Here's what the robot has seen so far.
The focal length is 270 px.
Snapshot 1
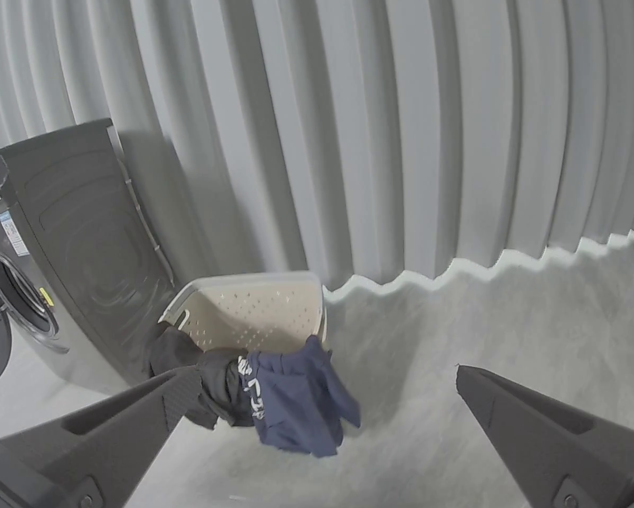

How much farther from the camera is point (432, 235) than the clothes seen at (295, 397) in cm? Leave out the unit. 45.7
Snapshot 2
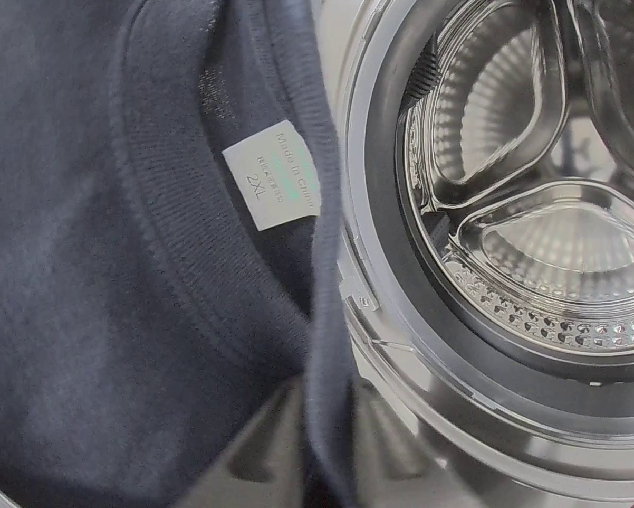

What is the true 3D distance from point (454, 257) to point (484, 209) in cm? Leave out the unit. 9.7
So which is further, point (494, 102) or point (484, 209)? point (484, 209)
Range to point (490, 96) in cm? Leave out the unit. 32.8
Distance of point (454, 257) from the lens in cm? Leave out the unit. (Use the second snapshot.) 44.3
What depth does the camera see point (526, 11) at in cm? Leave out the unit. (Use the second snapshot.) 22.7
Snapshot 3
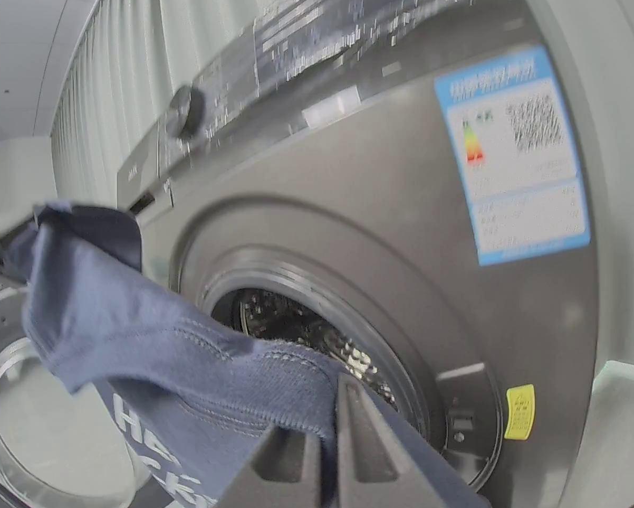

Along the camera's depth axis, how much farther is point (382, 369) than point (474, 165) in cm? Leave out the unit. 8.3
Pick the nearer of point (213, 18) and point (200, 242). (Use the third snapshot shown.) point (200, 242)
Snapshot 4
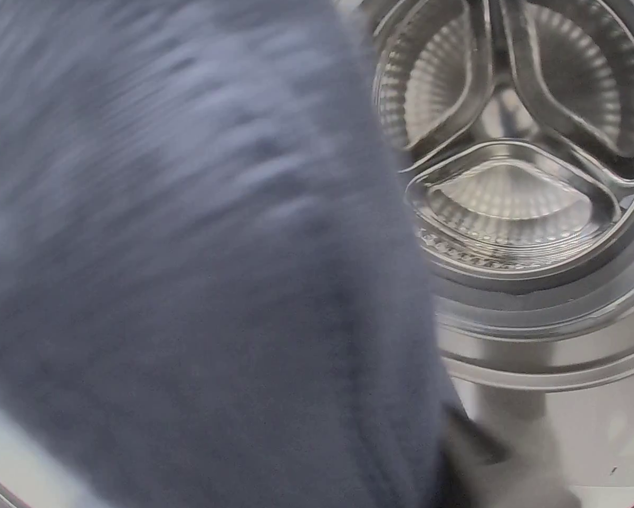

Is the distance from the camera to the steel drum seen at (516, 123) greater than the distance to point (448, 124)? No
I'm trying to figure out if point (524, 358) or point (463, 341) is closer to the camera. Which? point (524, 358)
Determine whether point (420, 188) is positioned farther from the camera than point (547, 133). Yes
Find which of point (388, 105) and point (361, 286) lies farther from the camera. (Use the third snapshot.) point (361, 286)
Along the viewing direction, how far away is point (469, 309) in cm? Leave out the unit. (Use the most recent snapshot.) 23.1
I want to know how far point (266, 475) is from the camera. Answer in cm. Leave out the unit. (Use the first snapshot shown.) 57.0
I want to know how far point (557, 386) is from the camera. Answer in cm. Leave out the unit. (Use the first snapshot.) 55.9
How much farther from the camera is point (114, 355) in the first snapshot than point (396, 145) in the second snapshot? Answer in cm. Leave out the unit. 43.9
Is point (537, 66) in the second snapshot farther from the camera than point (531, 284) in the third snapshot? Yes
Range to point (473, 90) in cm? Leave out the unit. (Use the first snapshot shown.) 68.4
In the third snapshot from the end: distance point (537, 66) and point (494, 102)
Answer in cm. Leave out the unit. 8.4
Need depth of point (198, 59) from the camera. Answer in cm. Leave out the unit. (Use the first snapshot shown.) 72.4
